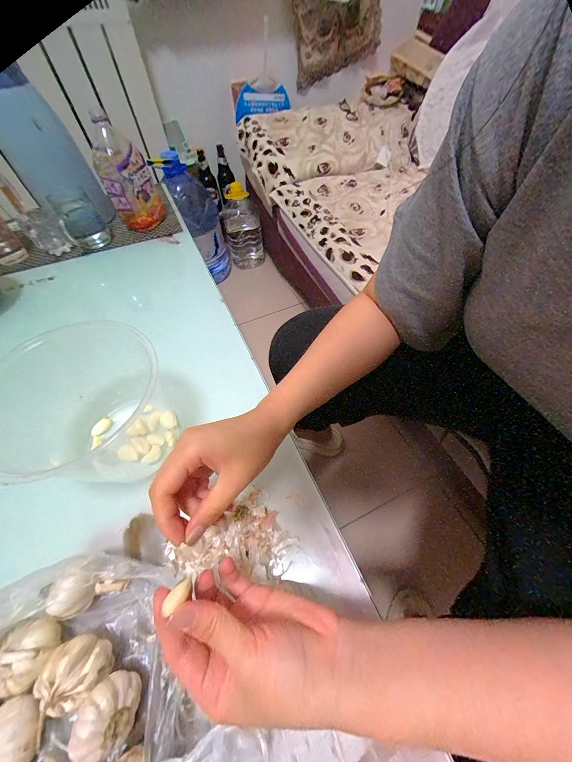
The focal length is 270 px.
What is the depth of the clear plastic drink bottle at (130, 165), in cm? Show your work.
Edge pixels: (92, 110), (152, 229)
Real span ≈ 28.2 cm
Apparent span = √((152 - 92)² + (229 - 110)²) = 133 px
Distance from the camera = focal length · real span / apparent span = 270 · 28.2 / 133 = 57.2 cm
